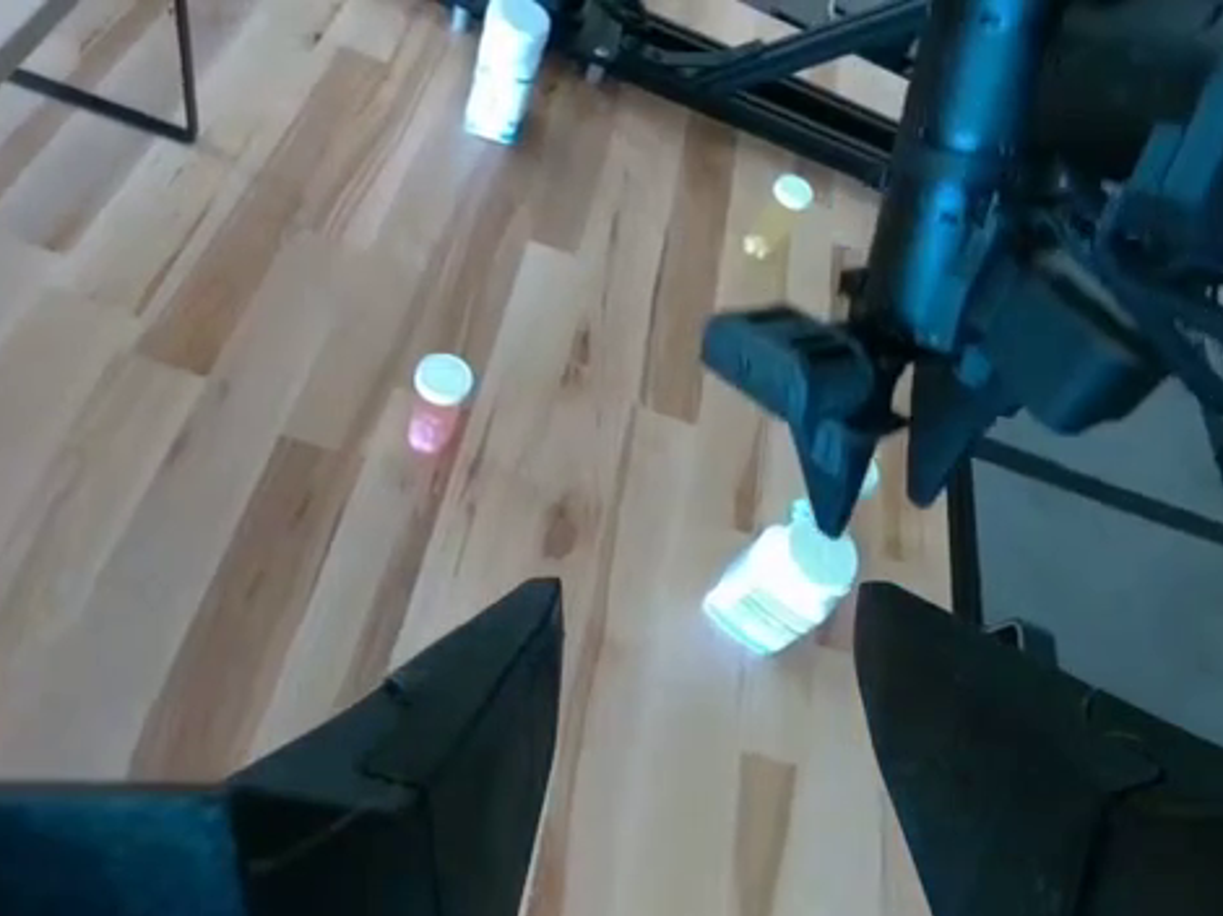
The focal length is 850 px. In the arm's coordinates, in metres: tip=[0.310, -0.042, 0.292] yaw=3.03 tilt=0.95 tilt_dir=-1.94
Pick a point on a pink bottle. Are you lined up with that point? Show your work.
Pink bottle: at (443, 378)
Where the gripper would land, going straight down: (429, 887)
Offset right in the image ≈ -0.032 m
Offset up in the image ≈ 0.216 m
Image right, in the arm's axes = (cos(yaw), sin(yaw)) = (cos(3.03), sin(3.03)) = (-0.994, 0.111)
Image up, in the arm's axes = (-sin(yaw), cos(yaw)) = (-0.111, -0.994)
Move = offset right × image right + offset up × image up = -0.032 × (-0.994, 0.111) + 0.216 × (-0.111, -0.994) = (0.008, -0.218) m
New position = tip + move = (0.310, -0.042) + (0.008, -0.218) = (0.318, -0.260) m
Distance to move = √(0.008² + (-0.218)²) = 0.218 m
Lined up (within 0.02 m)? 0.218 ≥ 0.02, so no
